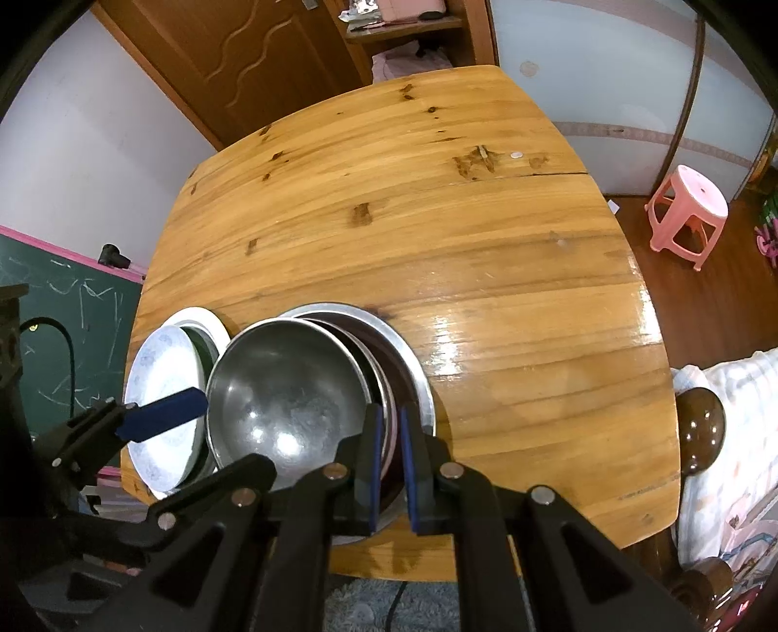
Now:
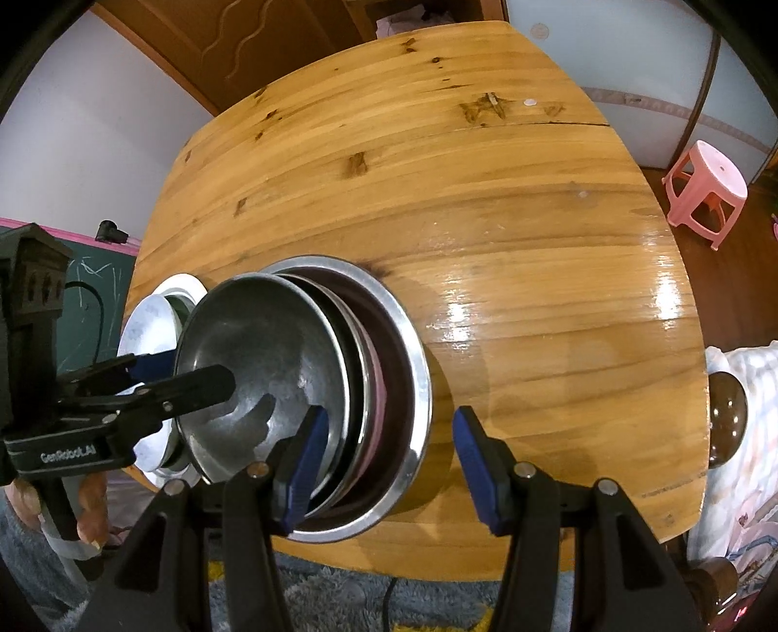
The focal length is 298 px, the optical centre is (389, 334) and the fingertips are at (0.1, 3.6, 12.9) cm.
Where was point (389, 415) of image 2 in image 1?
[400, 435]
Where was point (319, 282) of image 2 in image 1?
[340, 326]
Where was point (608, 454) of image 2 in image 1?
[585, 464]
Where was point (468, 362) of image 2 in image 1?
[462, 392]
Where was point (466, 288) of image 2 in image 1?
[460, 329]
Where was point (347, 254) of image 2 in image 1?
[358, 299]
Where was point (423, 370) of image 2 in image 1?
[428, 399]
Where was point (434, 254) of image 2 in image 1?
[433, 300]
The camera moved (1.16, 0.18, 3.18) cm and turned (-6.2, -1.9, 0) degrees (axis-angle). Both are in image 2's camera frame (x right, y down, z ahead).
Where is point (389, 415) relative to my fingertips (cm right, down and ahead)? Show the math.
Same point in image 1: (400, 435)
Lens distortion: too large to triangulate
Depth: about 12.3 cm
Right of the camera = (x - centre x) * depth / focal length = (389 - 389) * 12.3 / 298 = 0.0 cm
Down from the camera = (y - centre y) * depth / focal length = (415 - 334) * 12.3 / 298 = 3.3 cm
From the fingertips = (right, down, depth) - fingertips = (0.0, 3.3, 12.3) - (0.1, 3.6, 12.9) = (-0.1, -0.3, -0.6) cm
If I closed now, would that point be between the fingertips? yes
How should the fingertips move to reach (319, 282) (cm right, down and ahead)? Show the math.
Same point in image 1: (340, 326)
Lens distortion: small
With the camera's turn undone = (340, 326) rotated by (6.2, 1.9, 0) degrees = (350, 294)
Shift in x = 350 - 319 = 31 px
Pixels from centre = 350 - 389 = -39 px
Depth = (focal length * move right - pixels from centre * move ahead) / shift = (298 * 1.16 - (-39) * 3.18) / 31 = (345.68 - (-124.02)) / 31 = 469.7 / 31 = 15.2 cm
Right of the camera = (x - centre x) * depth / focal length = (319 - 389) * 15.2 / 298 = -3.6 cm
Down from the camera = (y - centre y) * depth / focal length = (282 - 334) * 15.2 / 298 = -2.7 cm
From the fingertips = (right, down, depth) - fingertips = (-3.6, -2.7, 15.2) - (0.1, 3.6, 12.9) = (-3.7, -6.3, 2.3) cm
If I closed now, would that point be between the fingertips? no
